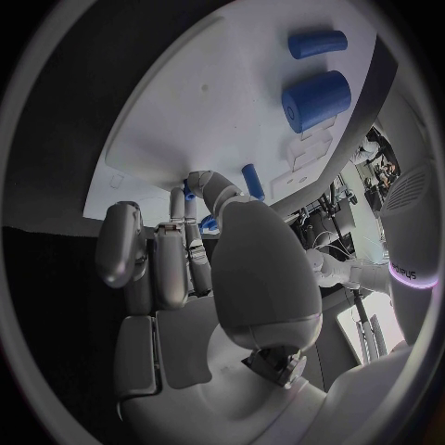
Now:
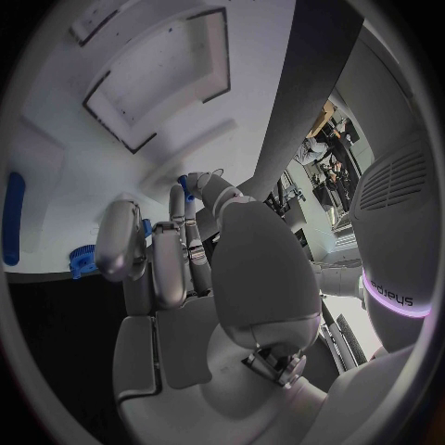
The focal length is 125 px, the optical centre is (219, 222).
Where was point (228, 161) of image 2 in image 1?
[309, 173]
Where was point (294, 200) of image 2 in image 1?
[344, 201]
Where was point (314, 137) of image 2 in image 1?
[366, 136]
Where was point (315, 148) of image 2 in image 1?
[367, 147]
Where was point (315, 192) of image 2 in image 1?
[367, 196]
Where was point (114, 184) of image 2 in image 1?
[265, 178]
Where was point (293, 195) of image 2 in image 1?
[344, 196]
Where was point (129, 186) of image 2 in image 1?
[269, 181]
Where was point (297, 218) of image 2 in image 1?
[346, 220]
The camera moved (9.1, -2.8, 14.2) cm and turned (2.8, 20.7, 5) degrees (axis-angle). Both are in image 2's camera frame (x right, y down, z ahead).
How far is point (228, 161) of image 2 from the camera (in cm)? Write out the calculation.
In image 1: (309, 173)
Lens distortion: too large to triangulate
Depth: about 15.6 cm
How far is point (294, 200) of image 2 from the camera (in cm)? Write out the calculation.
In image 1: (344, 201)
Lens distortion: too large to triangulate
Depth: about 142.8 cm
